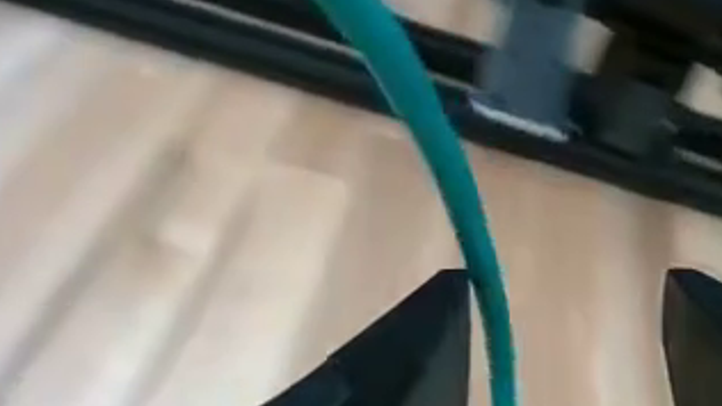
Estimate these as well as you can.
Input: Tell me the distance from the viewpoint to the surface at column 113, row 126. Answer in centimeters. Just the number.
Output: 37.6
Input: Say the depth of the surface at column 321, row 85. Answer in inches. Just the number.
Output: 16.3
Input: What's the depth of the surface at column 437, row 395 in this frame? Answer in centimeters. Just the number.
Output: 7.8
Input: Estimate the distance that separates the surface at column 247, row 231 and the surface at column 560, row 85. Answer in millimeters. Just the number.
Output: 202
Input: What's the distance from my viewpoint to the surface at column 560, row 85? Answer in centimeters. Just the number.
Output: 42.2
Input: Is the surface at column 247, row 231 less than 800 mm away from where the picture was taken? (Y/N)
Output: Y.
